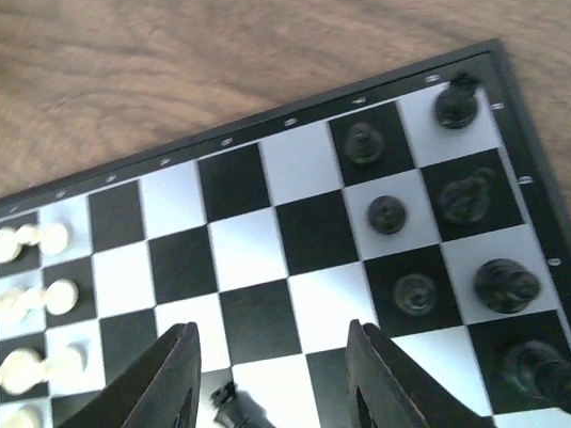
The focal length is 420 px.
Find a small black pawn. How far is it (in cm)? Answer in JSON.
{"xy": [456, 106], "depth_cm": 16.3}
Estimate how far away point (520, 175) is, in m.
0.16
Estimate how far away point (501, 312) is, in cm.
14.8
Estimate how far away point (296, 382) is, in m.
0.17
